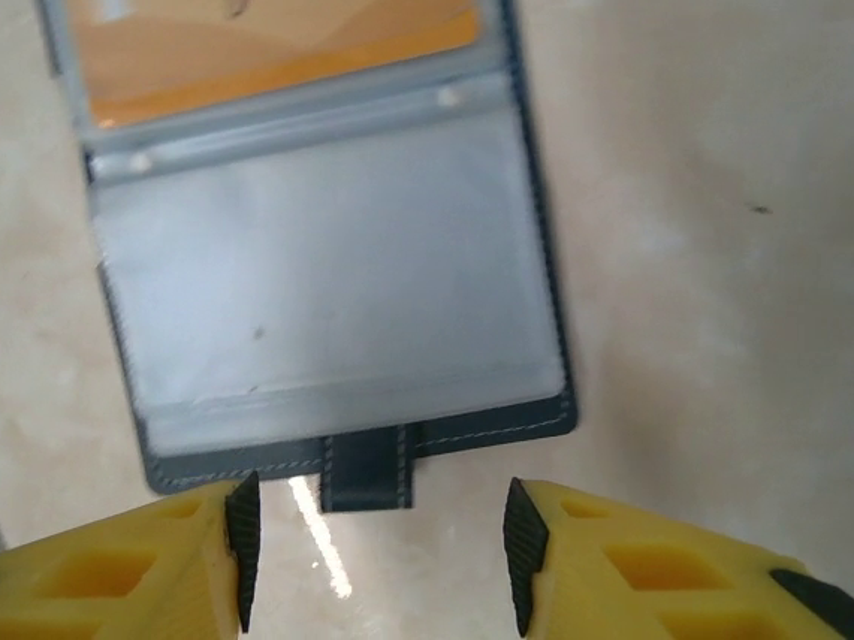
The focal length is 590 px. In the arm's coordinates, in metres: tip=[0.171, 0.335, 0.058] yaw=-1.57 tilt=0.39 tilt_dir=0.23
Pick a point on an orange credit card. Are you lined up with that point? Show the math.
Orange credit card: at (274, 27)
Where the gripper would land: (398, 425)
Error right in the image ≈ -0.027 m
Error up in the image ≈ 0.089 m
Image right, in the arm's axes = (cos(yaw), sin(yaw)) = (cos(-1.57), sin(-1.57)) = (0.001, -1.000)
Image up, in the arm's axes = (-sin(yaw), cos(yaw)) = (1.000, 0.001)
Move = error right * image right + error up * image up = -0.027 * (0.001, -1.000) + 0.089 * (1.000, 0.001) = (0.089, 0.027) m
Target = tip + move = (0.171, 0.335) + (0.089, 0.027) = (0.260, 0.362) m
Length of the move = sqrt(0.089^2 + 0.027^2) = 0.093 m
Lined up (within 0.02 m)? 0.093 >= 0.02, so no
